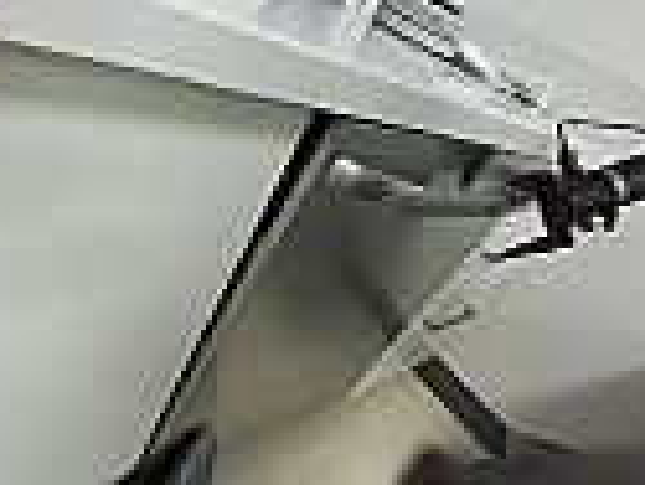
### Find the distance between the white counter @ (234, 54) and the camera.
29.0 cm

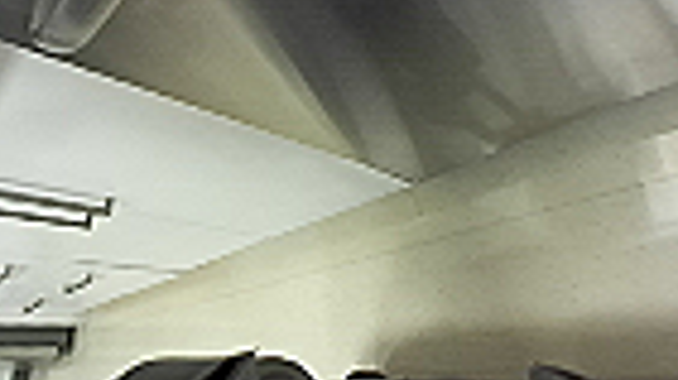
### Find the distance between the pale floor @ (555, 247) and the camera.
77.6 cm

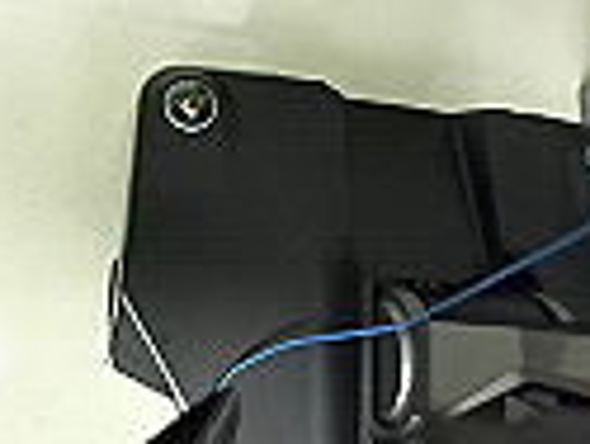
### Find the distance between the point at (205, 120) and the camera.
44.2 cm

